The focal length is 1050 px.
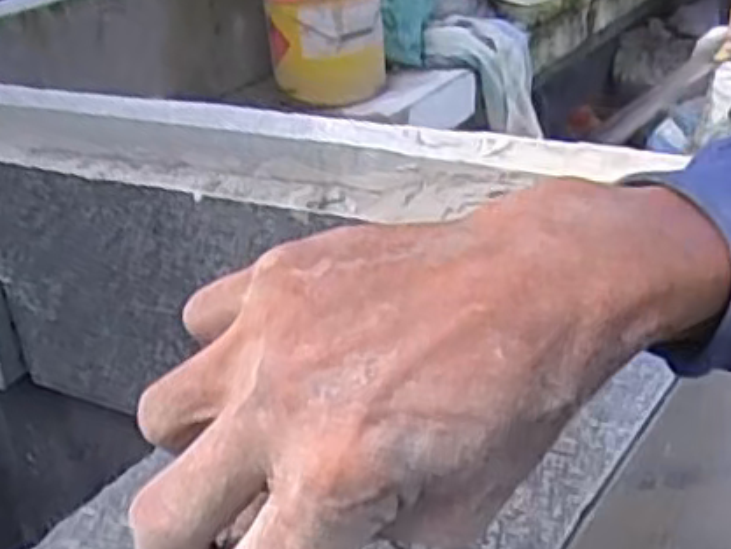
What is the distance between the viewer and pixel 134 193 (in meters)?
0.867

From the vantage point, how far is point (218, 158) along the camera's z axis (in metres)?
1.056

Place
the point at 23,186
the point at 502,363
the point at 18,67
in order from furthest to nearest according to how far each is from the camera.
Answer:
1. the point at 18,67
2. the point at 23,186
3. the point at 502,363

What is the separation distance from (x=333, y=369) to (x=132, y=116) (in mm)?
899

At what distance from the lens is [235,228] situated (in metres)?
0.811

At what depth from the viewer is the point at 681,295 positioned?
28.2cm

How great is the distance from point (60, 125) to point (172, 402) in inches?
37.56

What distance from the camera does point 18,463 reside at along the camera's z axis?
119.4cm

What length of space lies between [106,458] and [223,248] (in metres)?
0.367

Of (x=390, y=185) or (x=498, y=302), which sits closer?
(x=498, y=302)

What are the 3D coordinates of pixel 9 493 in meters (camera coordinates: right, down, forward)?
(-0.422, 0.260, 1.239)

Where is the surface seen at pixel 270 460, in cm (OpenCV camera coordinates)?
(-2.4, 4.6, 26.1)

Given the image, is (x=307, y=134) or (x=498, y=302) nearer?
(x=498, y=302)

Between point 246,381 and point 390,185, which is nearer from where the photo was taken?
point 246,381

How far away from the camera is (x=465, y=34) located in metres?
2.699

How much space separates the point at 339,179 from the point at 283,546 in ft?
2.431

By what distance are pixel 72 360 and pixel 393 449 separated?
0.835 metres

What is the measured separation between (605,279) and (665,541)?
118.2 centimetres

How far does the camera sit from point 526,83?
275.6 cm

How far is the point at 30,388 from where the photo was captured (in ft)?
3.608

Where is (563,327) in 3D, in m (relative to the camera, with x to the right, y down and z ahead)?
(0.051, 0.013, 0.269)

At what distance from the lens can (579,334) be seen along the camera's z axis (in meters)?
0.270

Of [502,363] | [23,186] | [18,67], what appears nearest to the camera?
[502,363]
